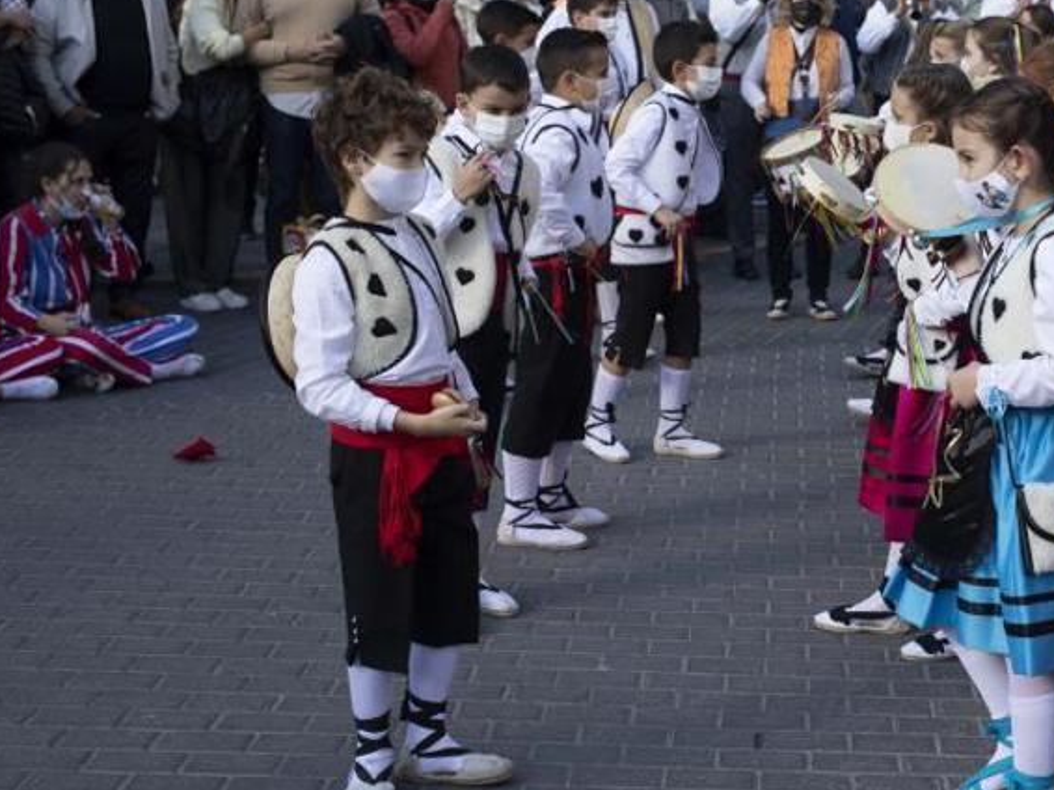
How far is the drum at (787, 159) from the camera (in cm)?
876.6
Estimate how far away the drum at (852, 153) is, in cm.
859.4
